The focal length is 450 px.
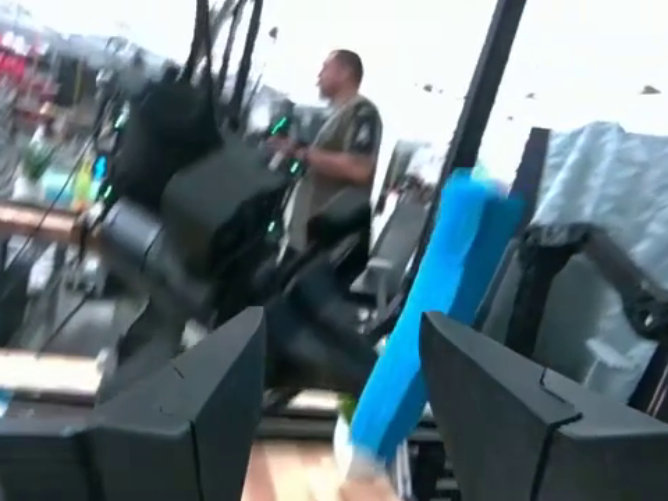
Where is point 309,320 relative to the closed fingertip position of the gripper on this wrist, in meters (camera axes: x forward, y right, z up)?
(0.129, -0.018, -0.017)

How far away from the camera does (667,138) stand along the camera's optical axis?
1981mm

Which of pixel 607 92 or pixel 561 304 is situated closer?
pixel 561 304

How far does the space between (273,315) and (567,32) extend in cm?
410.0

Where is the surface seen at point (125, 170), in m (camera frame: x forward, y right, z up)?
(0.256, -0.121, 0.047)

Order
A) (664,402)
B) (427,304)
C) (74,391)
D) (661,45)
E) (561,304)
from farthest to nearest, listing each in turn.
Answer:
(661,45)
(561,304)
(664,402)
(74,391)
(427,304)

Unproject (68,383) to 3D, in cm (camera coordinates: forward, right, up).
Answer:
(65.1, -39.9, -20.0)

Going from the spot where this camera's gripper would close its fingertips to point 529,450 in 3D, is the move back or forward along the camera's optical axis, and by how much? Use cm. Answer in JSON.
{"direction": "back", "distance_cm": 4.6}

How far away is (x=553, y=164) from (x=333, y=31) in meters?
2.134

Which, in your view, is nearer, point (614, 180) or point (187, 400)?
point (187, 400)

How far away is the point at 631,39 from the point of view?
337.6 centimetres

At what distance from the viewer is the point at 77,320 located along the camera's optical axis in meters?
2.371

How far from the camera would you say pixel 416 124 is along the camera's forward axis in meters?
3.937

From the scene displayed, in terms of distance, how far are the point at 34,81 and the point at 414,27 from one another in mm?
3333

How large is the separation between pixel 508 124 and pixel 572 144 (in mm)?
1534

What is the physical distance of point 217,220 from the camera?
206mm

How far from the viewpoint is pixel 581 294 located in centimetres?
215.9

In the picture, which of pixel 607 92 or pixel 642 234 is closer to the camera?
pixel 642 234

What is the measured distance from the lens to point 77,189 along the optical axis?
168.2 centimetres

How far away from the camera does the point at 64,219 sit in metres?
1.530

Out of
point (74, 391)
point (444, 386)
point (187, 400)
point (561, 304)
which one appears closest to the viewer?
point (187, 400)

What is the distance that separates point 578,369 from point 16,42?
15.836 ft

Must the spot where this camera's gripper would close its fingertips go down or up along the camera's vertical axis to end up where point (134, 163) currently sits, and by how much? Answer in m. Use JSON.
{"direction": "up", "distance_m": 0.070}

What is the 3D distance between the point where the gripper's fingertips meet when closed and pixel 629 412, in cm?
5.9

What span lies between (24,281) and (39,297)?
0.251 m

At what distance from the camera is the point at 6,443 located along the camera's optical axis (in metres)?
0.032

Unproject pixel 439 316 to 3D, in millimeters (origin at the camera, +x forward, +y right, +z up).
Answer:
(100, 23, -15)
